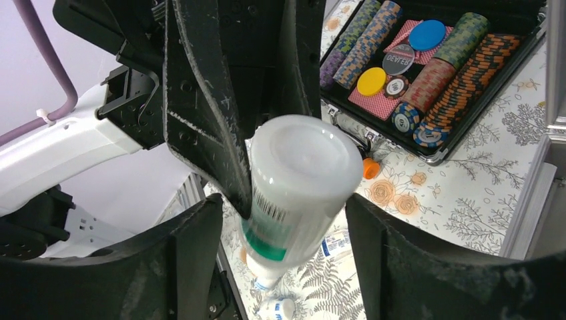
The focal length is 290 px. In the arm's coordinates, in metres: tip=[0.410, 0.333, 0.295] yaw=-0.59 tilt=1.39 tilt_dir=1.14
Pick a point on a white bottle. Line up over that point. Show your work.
White bottle: pixel (305, 159)
Going straight down, the gripper lands at: (284, 198)
Offset right in the picture: about 0.037 m
Offset up in the picture: about 0.001 m
Picture right, in the arm's axes = (cos(yaw), sin(yaw)) = (cos(-0.59), sin(-0.59)) = (0.831, -0.556)
Picture up, in the arm's axes = (-sin(yaw), cos(yaw)) = (0.556, 0.831)
Move = offset right * picture right + offset up * picture up = 0.037 * (0.831, -0.556) + 0.001 * (0.556, 0.831) = (0.031, -0.020) m
New position = tip + move = (0.410, 0.333) + (0.031, -0.020) = (0.441, 0.313) m
Length of the move = sqrt(0.031^2 + (-0.020)^2) = 0.037 m
Lined up to begin with (within 0.02 m)? 0.037 >= 0.02, so no
